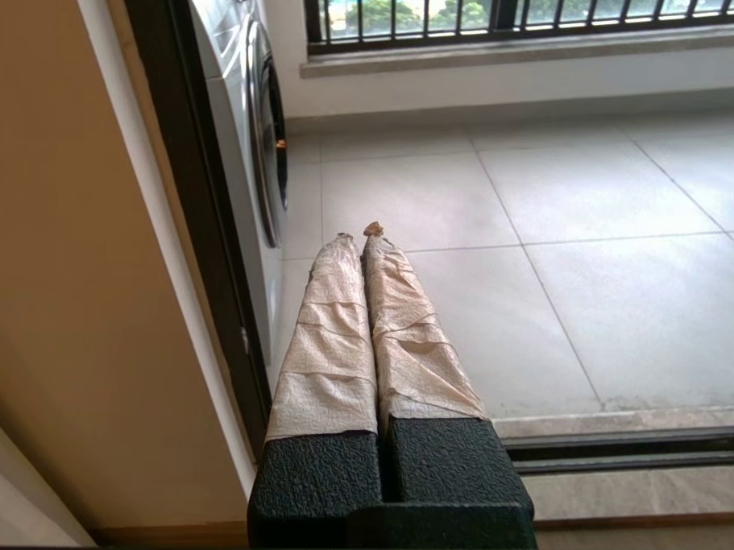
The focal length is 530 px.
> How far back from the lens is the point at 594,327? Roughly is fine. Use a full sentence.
From where the picture was taken, the point at 594,327 is about 1.4 m away.
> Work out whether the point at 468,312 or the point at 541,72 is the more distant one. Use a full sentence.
Of the two, the point at 468,312 and the point at 541,72, the farther is the point at 541,72.
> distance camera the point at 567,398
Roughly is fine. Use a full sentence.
Along the camera's viewing axis, the point at 567,398 is 1.2 m out.
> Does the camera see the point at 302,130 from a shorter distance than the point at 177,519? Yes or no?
No.
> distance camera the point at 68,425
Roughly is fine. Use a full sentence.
The depth of the point at 68,425 is 0.7 m.
